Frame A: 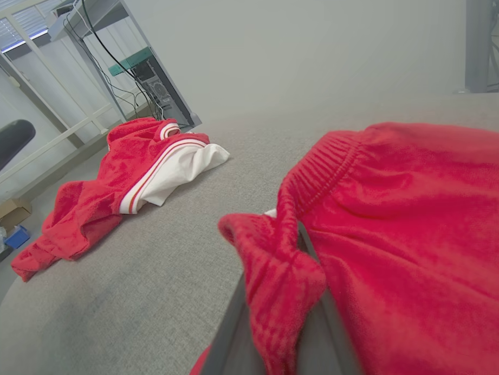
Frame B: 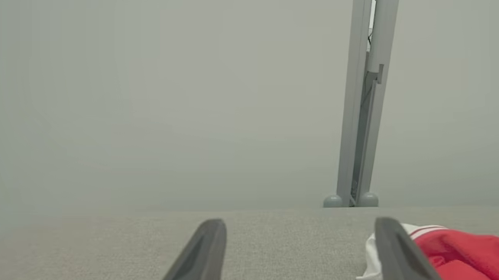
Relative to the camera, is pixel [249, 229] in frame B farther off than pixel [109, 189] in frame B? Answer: no
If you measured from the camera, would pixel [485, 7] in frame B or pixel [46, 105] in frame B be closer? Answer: Pretty sure it's pixel [485, 7] in frame B.
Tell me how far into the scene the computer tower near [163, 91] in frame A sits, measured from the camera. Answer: Looks like 181.3 centimetres.
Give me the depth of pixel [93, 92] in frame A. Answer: Around 231.9 centimetres.
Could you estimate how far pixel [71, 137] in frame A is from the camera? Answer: Close to 224.7 centimetres.
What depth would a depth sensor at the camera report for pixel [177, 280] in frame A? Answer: Close to 20.8 centimetres.
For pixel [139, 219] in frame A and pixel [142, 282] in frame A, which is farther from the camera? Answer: I'd go with pixel [139, 219] in frame A.
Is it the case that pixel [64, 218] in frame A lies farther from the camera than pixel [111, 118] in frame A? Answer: no
